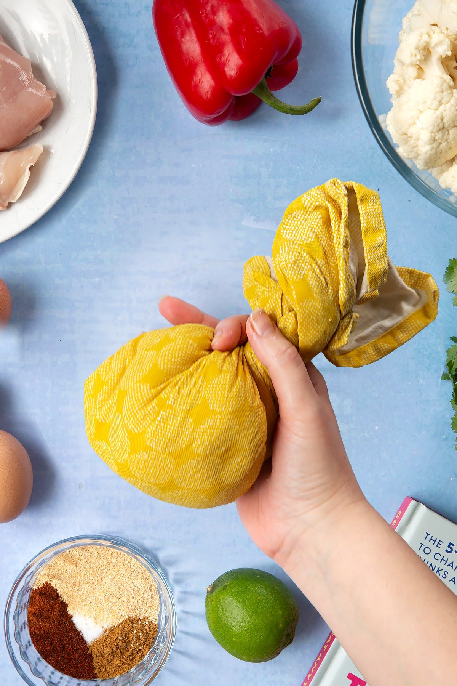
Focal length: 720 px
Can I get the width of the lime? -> 5.6cm.
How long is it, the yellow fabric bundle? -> 18.2cm.
